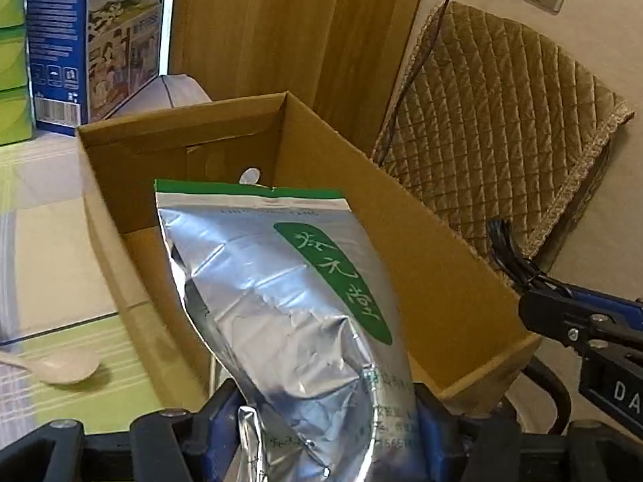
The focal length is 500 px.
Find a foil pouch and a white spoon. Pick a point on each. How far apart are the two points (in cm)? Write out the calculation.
Foil pouch: at (283, 283), depth ~ 14.0 cm
White spoon: at (66, 365), depth ~ 35.4 cm
Offset in the image plane ~ 20.7 cm
Depth offset = 35.4 - 14.0 = 21.4 cm
Straight-line distance = sqrt(offset in the image plane**2 + depth offset**2) = sqrt(20.7**2 + 21.4**2) = 29.8 cm
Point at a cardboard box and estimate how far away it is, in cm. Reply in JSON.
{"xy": [470, 345], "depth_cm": 36.9}
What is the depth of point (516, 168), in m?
0.75
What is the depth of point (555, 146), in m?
0.68
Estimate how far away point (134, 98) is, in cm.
66.7
